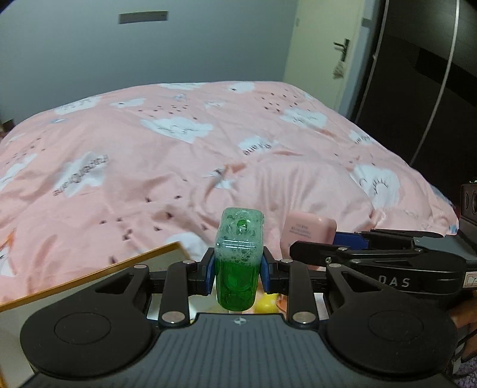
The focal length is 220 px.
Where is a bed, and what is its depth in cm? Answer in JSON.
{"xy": [179, 167], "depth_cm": 51.3}
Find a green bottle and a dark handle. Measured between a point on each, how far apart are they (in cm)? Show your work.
Green bottle: pixel (238, 257), depth ≈ 12.4 cm
Dark handle: pixel (344, 47), depth ≈ 159.7 cm
Gap across the image ≈ 178.1 cm
Depth gap = 159.7 − 12.4 = 147.3 cm
Total distance = √(gap across the image² + depth gap²) = √(178.1² + 147.3²) = 231.1 cm
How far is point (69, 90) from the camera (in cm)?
125.5
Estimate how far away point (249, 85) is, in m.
1.052
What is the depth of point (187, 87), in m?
1.046
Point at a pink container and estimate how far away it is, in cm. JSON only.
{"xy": [309, 228], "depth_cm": 20.3}
